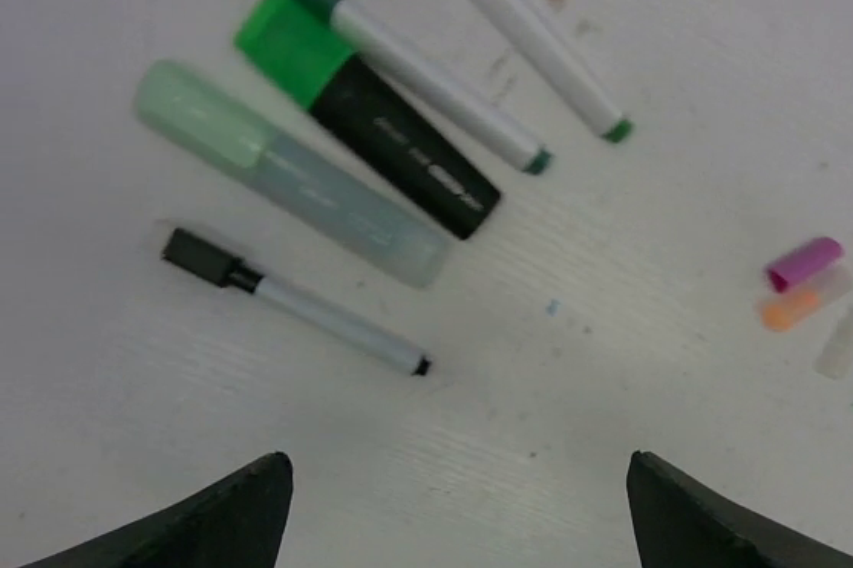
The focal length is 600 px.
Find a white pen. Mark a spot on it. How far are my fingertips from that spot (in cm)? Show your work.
Where the fingertips would meet: at (466, 469), depth ≈ 14.8 cm
White pen: at (189, 251), depth ≈ 21.2 cm
Ahead = object depth - fingertip depth = 21.2 - 14.8 = 6.4 cm
Right of the fingertips ≈ -10.3 cm
Down from the fingertips ≈ -6.7 cm
Distance = sqrt(ahead^2 + right^2 + down^2) = sqrt(6.4^2 + (-10.3)^2 + (-6.7)^2) = 13.9 cm
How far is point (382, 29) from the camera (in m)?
0.213
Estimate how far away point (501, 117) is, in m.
0.226
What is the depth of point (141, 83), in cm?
20.0
